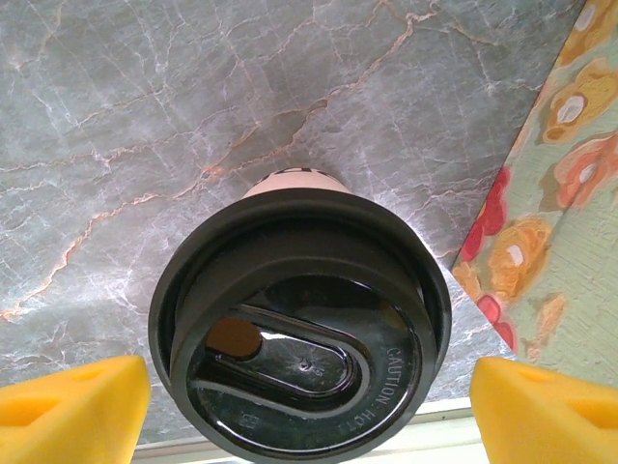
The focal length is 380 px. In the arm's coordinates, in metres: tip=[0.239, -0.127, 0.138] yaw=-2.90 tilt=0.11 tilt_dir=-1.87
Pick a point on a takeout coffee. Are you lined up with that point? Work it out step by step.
Takeout coffee: at (300, 338)
Spot straight below the gripper: (307, 352)
Offset right in the image ≈ -0.002 m
Offset up in the image ≈ 0.006 m
Image right, in the arm's axes = (cos(yaw), sin(yaw)) = (cos(-2.90), sin(-2.90)) = (-0.971, -0.239)
Image up, in the arm's axes = (-sin(yaw), cos(yaw)) = (0.239, -0.971)
Move = offset right · image right + offset up · image up = -0.002 · (-0.971, -0.239) + 0.006 · (0.239, -0.971) = (0.003, -0.005) m
New position = tip + move = (0.239, -0.127) + (0.003, -0.005) = (0.242, -0.132) m
Length of the move = √(0.003² + (-0.005)²) = 0.006 m
Lined up (within 0.02 m)? 0.006 < 0.02, so yes
